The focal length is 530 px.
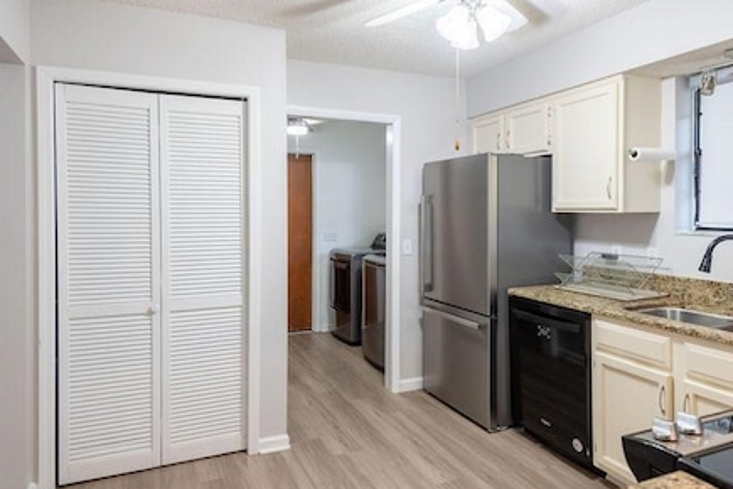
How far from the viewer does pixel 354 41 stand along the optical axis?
132 inches

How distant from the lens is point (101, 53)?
2.80 metres

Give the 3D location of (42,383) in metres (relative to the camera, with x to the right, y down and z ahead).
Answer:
(-1.56, 0.68, 2.68)

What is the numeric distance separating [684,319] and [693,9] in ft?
4.93

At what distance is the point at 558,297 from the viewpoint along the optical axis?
2.90 meters

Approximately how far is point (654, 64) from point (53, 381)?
11.2 feet

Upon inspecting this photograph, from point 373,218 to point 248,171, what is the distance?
350 centimetres

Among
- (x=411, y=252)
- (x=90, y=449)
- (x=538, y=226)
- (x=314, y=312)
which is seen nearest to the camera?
(x=90, y=449)

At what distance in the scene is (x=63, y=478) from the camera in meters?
2.73

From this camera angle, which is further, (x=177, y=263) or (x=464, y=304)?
(x=464, y=304)

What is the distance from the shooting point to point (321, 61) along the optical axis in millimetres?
3797

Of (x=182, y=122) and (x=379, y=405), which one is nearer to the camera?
(x=182, y=122)

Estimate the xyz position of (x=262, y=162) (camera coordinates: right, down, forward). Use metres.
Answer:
(-0.58, -0.46, 3.06)

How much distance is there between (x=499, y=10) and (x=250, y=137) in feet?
4.93

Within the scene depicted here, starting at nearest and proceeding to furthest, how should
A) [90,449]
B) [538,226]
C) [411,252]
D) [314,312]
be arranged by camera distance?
[90,449], [538,226], [411,252], [314,312]

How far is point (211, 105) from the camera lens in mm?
2982

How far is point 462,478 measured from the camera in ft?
8.79

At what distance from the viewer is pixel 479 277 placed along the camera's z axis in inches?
130

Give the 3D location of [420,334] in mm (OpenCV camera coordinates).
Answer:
(435, 714, 4120)

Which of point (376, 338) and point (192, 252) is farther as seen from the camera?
point (376, 338)

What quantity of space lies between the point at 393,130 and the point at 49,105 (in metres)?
2.19

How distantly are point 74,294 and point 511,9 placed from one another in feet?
8.20

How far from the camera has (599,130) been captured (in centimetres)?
294
